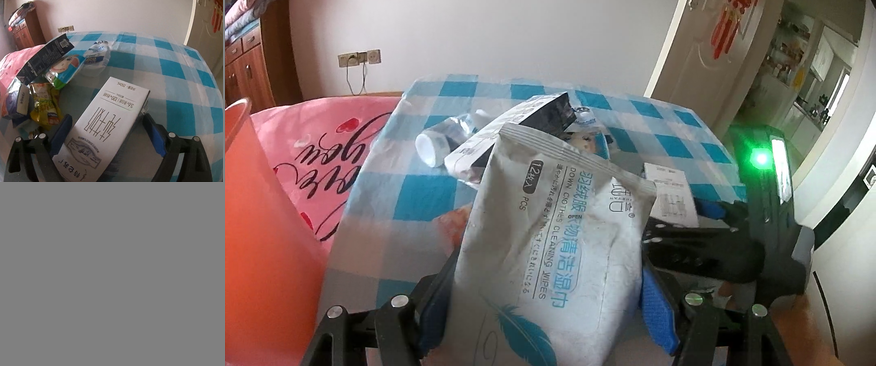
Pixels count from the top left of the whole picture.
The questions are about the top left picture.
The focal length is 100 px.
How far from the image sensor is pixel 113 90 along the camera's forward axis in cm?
11.1

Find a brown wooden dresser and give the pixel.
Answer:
[25,31]

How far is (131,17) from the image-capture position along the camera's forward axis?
0.948 m

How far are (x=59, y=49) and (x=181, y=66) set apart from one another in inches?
10.39

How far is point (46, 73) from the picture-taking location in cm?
13.7

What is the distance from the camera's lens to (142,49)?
223 mm

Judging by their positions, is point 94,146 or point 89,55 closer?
point 94,146

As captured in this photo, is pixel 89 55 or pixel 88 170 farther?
pixel 89 55

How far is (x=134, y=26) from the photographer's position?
3.442ft

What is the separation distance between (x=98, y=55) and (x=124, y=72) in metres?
0.058

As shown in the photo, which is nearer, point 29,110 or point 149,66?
point 29,110

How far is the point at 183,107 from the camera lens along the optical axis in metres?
0.128

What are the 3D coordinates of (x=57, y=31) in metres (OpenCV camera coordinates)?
(-0.986, -1.076, 1.329)

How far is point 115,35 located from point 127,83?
0.238 meters

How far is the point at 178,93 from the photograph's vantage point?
5.66 inches

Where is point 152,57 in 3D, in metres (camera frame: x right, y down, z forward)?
(0.095, -0.077, 0.203)

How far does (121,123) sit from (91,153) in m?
0.040

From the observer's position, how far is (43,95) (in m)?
0.112
